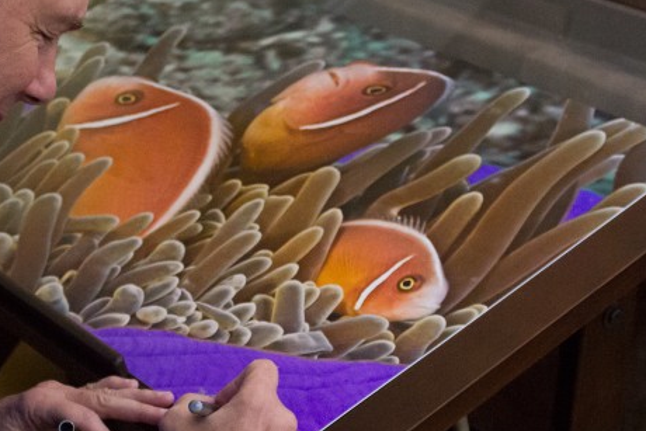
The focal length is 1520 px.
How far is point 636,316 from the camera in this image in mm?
1882

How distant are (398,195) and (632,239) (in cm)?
27

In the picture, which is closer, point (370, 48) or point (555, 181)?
point (555, 181)

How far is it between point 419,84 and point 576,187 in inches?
12.0

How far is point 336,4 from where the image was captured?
190 centimetres

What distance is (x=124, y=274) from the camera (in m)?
1.44

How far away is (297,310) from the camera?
1355 mm

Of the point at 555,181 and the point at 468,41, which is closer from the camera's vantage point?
the point at 555,181

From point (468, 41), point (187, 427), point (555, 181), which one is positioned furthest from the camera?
point (468, 41)

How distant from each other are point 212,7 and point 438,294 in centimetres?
74

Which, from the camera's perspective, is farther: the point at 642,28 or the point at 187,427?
the point at 642,28

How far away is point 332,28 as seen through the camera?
1.86 meters

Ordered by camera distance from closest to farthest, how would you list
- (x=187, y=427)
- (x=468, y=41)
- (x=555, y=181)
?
1. (x=187, y=427)
2. (x=555, y=181)
3. (x=468, y=41)

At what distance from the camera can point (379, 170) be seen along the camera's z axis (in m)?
1.55

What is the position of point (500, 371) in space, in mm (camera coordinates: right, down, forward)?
(141, 124, 1212)

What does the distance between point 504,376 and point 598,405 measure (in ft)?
1.11

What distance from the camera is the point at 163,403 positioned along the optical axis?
48.0 inches

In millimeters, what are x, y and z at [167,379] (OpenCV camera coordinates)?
(-133, 140, 1287)

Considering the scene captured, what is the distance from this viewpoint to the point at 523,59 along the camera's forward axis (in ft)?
5.60

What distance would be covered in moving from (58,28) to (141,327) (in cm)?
32

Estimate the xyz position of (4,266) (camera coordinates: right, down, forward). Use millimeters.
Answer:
(-311, 49, 1473)

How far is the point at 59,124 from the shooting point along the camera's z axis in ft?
5.65

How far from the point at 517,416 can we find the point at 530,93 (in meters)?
0.59
